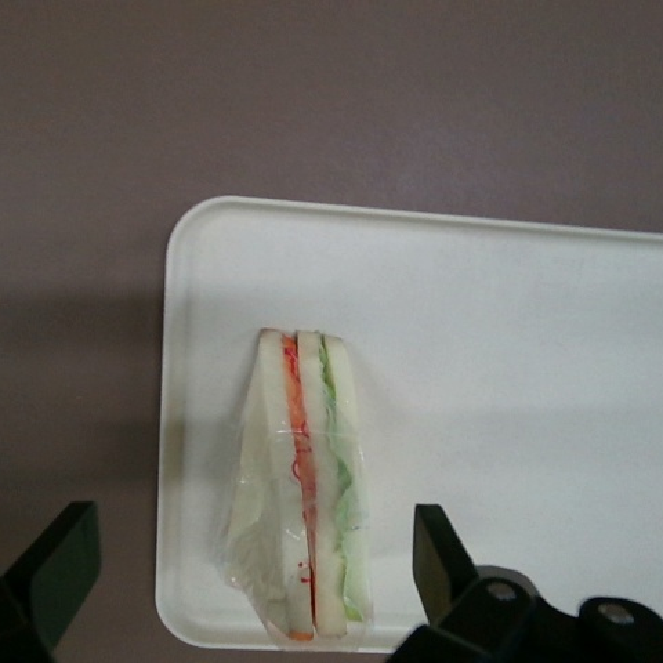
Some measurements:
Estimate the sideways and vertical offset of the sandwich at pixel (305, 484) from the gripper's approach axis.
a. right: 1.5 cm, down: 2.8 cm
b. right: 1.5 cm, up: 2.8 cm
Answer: a. right: 1.5 cm, down: 2.8 cm
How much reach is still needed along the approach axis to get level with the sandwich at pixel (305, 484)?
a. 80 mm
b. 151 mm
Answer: a. 80 mm
